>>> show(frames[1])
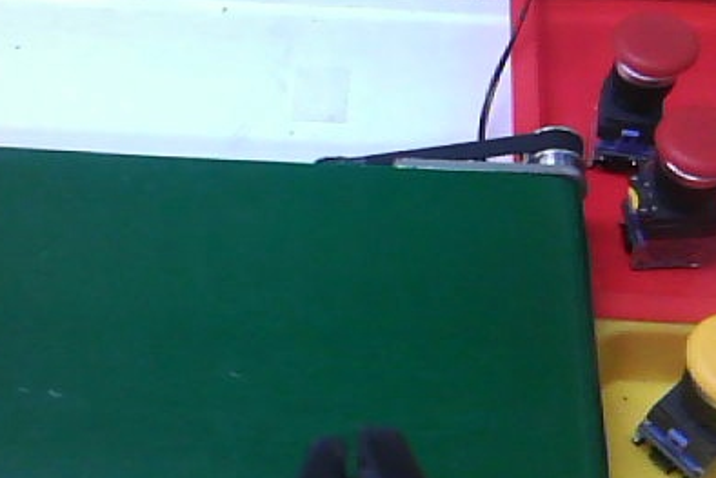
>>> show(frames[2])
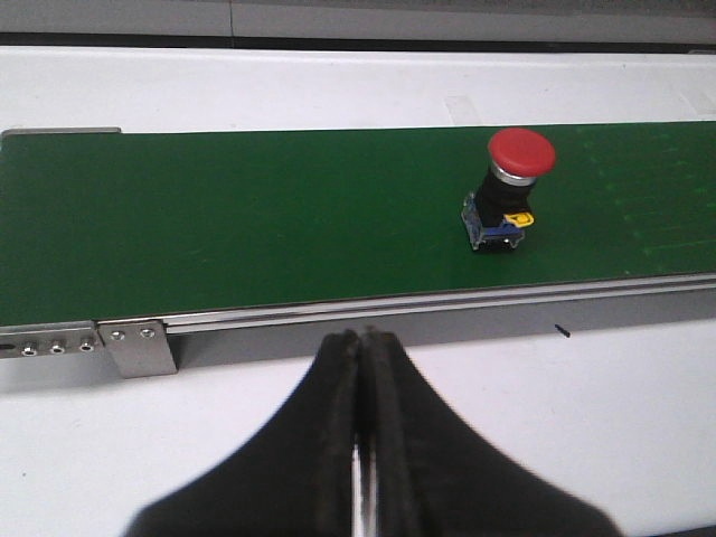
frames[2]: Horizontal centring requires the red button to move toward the left.
